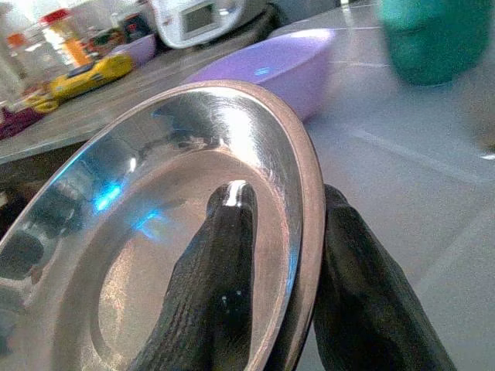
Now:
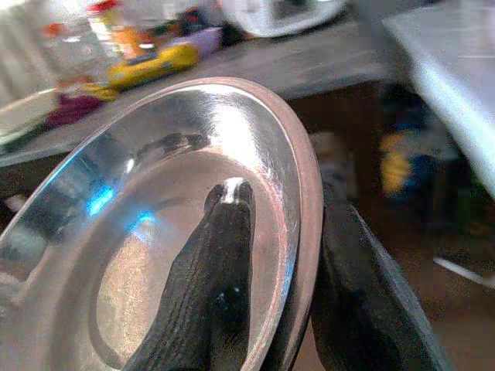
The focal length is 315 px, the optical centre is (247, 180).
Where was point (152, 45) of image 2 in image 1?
[98, 54]
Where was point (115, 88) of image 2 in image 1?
[55, 100]
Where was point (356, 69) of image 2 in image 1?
hidden
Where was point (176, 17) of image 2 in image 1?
[118, 25]
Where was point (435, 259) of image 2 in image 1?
hidden
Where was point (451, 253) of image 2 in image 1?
hidden
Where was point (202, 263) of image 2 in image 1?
on the gripper
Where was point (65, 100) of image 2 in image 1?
[10, 113]
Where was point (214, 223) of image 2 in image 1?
on the gripper
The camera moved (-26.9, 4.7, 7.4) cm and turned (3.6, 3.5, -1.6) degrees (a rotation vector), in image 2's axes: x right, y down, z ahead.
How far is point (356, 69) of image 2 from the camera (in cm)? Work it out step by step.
Match in image 1: hidden, so can't triangulate
Depth by eye ~ 42.9 cm
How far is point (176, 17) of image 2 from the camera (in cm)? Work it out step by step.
Match in image 1: (118, 25)
Lens distortion: small
With the camera's turn undone = (118, 25) rotated by (-3.6, -3.5, 1.6) degrees = (103, 41)
Disparity in x = 103 - 176 = -73 px
Pixels from centre = 103 - 247 = -144 px
Depth = (focal length * move right - pixels from centre * move ahead) / disparity = (315 * (-26.9) - (-144) * 7.4) / (-73) = (-8473.5 - (-1065.6)) / (-73) = -7407.9 / (-73) = 101.5 cm
